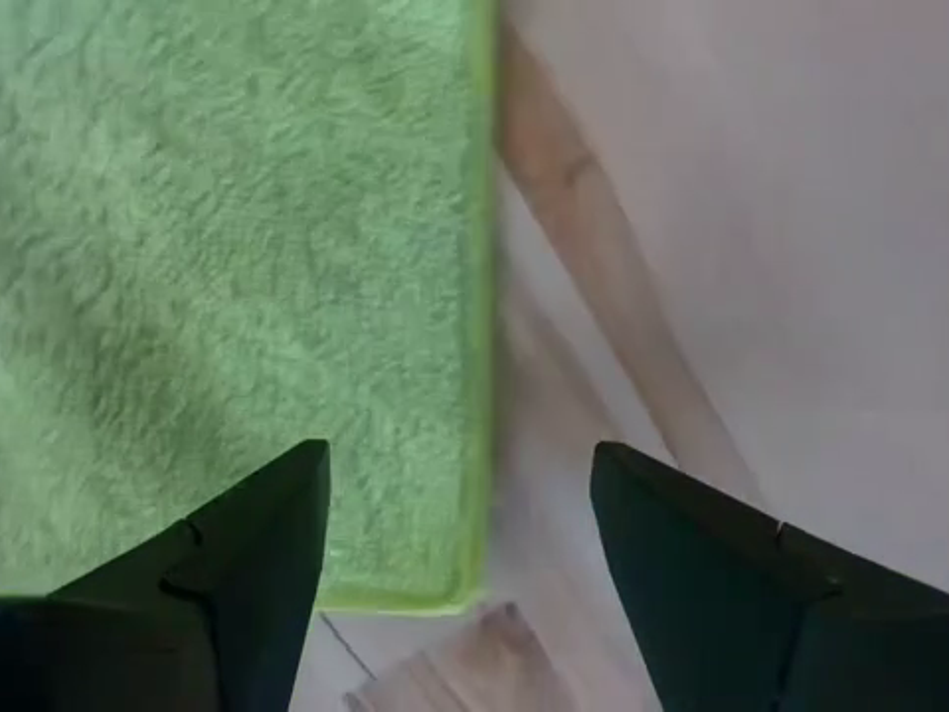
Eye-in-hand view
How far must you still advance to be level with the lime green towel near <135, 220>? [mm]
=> ~27 millimeters.
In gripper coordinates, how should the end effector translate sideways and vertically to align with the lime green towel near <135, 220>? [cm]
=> Left: 6.3 centimeters, up: 3.9 centimeters.
